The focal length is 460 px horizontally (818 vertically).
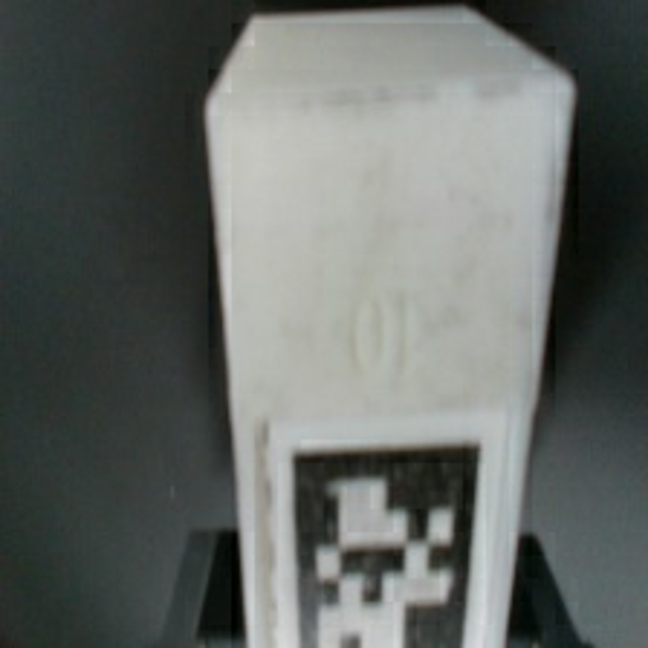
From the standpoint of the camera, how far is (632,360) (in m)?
0.078

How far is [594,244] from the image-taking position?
0.073 metres

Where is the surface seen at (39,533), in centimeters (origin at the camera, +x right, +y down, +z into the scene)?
(-6.2, 2.6, 9.8)

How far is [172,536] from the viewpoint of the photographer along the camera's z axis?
0.312 feet

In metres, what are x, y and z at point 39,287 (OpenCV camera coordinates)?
(-0.052, -0.003, 0.082)

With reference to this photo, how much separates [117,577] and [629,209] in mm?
105

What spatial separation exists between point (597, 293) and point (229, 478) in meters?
0.068

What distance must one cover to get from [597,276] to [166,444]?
7.9cm

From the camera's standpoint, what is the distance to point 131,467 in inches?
3.59

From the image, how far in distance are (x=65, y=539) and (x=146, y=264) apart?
4.4cm

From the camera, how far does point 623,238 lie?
0.072 meters

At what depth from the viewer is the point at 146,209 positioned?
77 mm

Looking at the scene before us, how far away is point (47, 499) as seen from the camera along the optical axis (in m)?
0.095

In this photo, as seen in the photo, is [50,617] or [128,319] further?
[50,617]

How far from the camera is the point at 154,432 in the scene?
89 millimetres

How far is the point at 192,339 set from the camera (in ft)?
0.271

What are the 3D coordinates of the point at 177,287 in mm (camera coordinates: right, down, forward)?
(-26, -3, 80)

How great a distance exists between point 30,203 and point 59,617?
0.057 metres

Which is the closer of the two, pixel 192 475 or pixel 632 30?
pixel 632 30

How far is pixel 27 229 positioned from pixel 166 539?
0.042 metres

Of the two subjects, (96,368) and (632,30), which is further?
(96,368)
